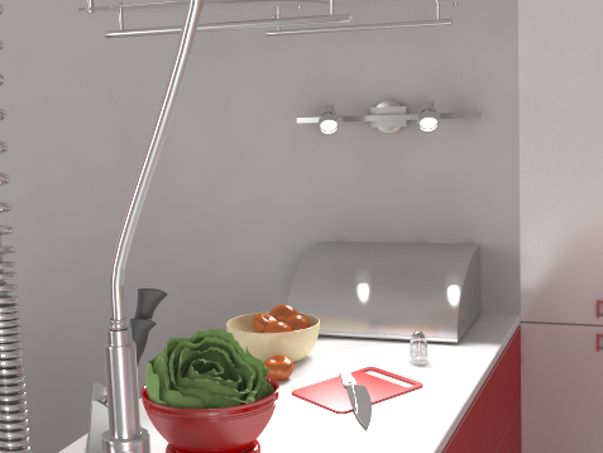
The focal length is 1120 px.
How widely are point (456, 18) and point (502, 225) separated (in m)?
0.51

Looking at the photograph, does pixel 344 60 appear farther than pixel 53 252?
No

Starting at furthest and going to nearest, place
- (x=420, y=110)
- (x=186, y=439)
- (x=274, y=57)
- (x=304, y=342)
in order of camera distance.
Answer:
(x=274, y=57), (x=420, y=110), (x=304, y=342), (x=186, y=439)

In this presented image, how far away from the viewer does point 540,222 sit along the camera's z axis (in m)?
2.75

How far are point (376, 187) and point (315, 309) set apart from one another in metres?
0.40

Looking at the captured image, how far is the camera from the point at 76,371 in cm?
323

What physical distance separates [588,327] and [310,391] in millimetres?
867

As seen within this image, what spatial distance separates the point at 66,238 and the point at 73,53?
0.53 m

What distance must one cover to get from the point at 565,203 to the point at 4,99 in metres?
1.56

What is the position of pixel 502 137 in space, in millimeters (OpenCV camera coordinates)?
(473, -212, 2747)

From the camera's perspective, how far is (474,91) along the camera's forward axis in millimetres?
2750

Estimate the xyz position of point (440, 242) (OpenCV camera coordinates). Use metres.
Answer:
(0.34, 0.04, 2.83)

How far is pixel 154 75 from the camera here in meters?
3.00

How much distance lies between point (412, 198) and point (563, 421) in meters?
0.65

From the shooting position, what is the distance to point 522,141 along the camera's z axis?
273 centimetres

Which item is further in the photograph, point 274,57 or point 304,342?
point 274,57

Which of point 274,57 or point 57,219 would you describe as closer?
point 274,57

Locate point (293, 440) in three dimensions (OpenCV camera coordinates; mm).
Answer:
(-14, 367, 1933)

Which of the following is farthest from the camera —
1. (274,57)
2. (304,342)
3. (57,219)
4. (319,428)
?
(57,219)

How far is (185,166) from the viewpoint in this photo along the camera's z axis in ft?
9.90

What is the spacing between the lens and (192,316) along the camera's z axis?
121 inches

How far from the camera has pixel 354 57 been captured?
2.83 m

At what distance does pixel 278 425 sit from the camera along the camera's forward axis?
201 cm
